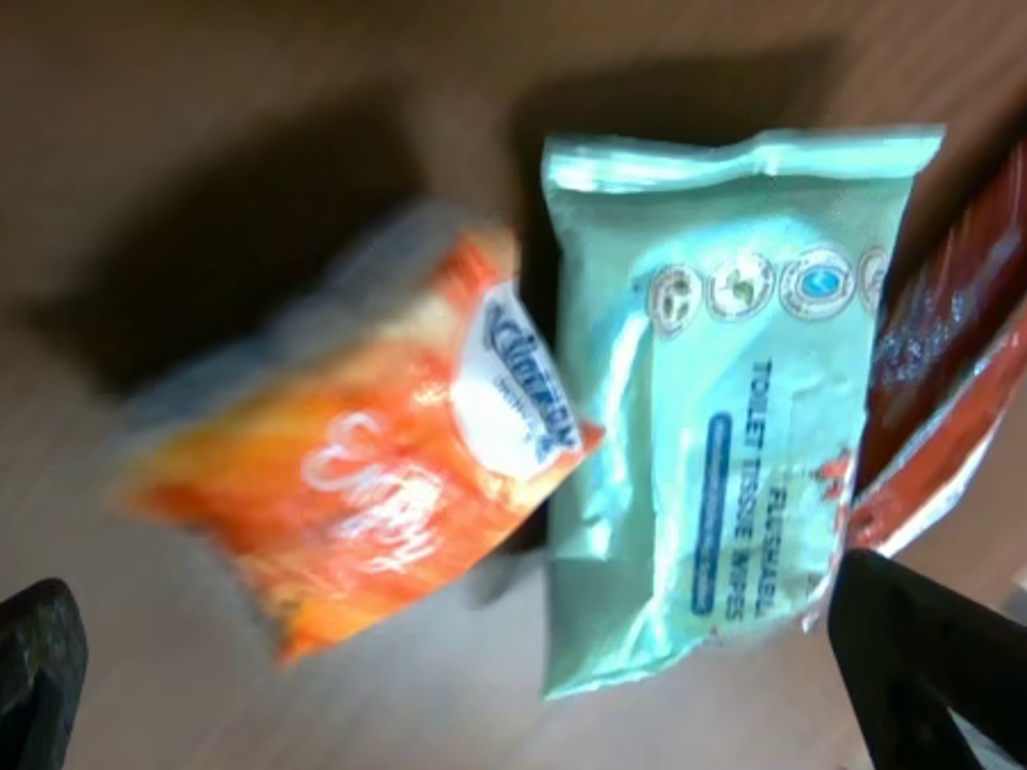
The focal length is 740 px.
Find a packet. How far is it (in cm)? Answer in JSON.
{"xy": [727, 240], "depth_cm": 14.5}
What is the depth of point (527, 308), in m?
0.158
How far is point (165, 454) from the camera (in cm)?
11.3
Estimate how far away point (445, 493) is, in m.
0.122
